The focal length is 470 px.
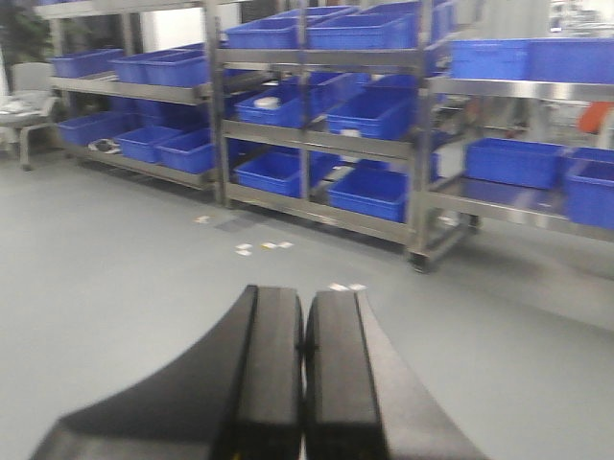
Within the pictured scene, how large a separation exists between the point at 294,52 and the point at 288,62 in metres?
0.056

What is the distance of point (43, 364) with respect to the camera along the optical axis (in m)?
1.572

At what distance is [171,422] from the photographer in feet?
0.212

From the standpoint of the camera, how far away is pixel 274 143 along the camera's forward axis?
253.4 cm

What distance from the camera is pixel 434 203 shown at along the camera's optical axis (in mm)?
2041

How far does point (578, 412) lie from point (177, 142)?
8.395ft

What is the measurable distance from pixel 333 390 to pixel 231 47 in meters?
2.572

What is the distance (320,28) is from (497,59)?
0.761 m

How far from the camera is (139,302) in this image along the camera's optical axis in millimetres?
1924

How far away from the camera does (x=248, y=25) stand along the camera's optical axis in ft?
8.265

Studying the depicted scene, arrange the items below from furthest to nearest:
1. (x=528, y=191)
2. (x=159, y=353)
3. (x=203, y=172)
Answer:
(x=203, y=172) > (x=528, y=191) > (x=159, y=353)

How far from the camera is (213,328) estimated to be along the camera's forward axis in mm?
96

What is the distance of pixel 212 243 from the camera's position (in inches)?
95.24

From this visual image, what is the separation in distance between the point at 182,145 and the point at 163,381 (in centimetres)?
317.9

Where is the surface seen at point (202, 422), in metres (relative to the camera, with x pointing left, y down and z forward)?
(0.012, 0.028, 0.065)

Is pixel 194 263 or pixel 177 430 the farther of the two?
pixel 194 263

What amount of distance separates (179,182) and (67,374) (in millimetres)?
1664

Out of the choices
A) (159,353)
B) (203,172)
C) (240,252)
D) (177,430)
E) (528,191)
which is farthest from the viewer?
(203,172)

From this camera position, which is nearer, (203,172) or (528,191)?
(528,191)

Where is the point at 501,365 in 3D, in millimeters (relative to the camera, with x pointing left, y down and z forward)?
(-656, 493, 1545)

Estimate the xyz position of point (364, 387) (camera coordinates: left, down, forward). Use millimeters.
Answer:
(-11, 28, 77)

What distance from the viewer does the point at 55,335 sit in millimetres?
1714

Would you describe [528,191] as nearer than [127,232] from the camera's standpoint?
Yes
